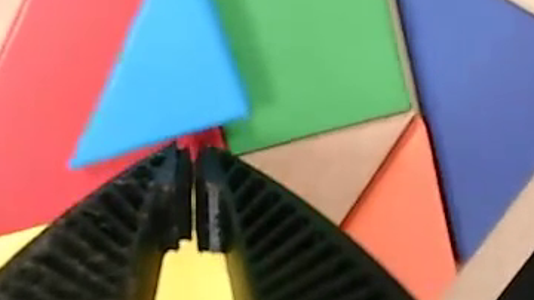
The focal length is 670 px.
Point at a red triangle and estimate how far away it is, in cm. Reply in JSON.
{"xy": [8, 183], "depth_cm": 13.5}
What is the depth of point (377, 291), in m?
0.093
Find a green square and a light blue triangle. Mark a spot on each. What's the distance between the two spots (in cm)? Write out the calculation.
Green square: pixel (307, 17), depth ≈ 12.6 cm
Light blue triangle: pixel (175, 83), depth ≈ 12.4 cm
Gap across the image ≈ 2.8 cm
Depth gap = 12.6 − 12.4 = 0.2 cm
Total distance = √(gap across the image² + depth gap²) = √(2.8² + 0.2²) = 2.8 cm
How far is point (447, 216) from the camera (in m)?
0.137
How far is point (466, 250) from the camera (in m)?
0.138
